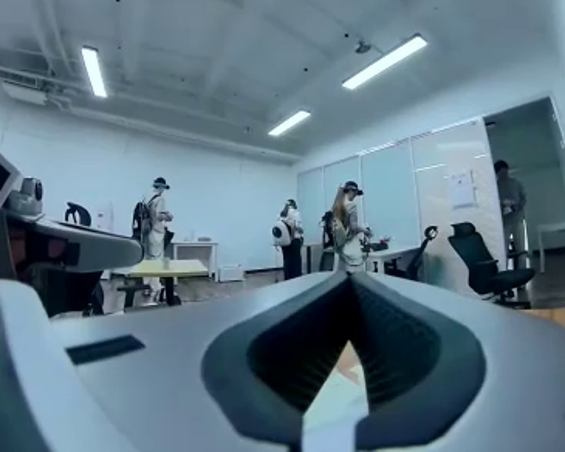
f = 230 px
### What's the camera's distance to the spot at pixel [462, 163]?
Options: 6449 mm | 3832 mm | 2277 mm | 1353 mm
2277 mm

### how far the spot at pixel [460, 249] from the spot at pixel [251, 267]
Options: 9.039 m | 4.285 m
4.285 m

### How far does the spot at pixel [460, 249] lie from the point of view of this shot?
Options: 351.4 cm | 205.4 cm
205.4 cm

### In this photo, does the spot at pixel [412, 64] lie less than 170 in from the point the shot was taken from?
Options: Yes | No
Yes

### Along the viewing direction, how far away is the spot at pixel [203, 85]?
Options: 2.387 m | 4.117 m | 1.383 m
4.117 m

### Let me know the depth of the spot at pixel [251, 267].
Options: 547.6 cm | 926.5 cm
547.6 cm

